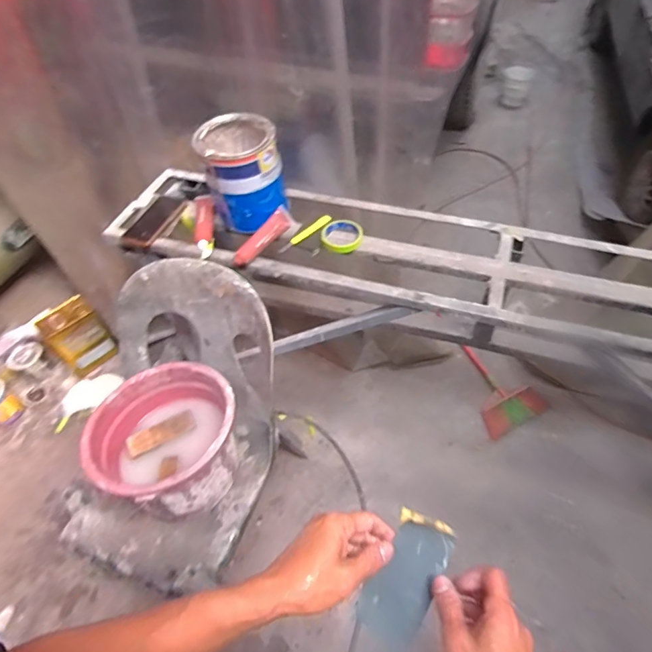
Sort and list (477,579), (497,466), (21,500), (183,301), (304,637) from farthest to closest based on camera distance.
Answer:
(21,500) > (497,466) > (304,637) > (183,301) > (477,579)

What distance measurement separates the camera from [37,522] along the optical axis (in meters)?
1.643

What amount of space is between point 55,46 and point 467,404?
172.9 centimetres

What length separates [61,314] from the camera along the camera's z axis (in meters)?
1.782

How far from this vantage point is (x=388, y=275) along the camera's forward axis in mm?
1534

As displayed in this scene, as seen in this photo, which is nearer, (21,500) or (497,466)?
(497,466)

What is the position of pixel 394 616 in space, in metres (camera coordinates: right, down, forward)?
(0.074, 0.288, 0.493)

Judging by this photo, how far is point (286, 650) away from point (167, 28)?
1639mm

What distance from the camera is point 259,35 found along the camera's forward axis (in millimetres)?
1026

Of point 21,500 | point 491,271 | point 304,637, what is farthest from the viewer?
point 21,500

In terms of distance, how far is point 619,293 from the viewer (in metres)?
0.863

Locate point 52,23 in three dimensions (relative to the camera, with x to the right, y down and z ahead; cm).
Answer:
(-75.8, -85.5, 127.0)

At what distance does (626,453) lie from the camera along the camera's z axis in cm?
149.2

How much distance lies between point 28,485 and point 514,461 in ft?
5.311

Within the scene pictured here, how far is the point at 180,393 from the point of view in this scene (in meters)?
1.110

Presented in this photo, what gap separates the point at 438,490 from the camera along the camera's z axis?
4.967ft

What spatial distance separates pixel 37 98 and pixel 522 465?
2003 mm

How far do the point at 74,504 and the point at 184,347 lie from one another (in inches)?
28.12

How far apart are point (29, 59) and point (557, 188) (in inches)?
96.35

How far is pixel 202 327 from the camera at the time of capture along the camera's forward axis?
3.669 feet

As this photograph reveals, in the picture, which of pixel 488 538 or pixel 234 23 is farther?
pixel 488 538

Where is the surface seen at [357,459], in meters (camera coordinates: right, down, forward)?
(0.117, 0.435, 1.595)
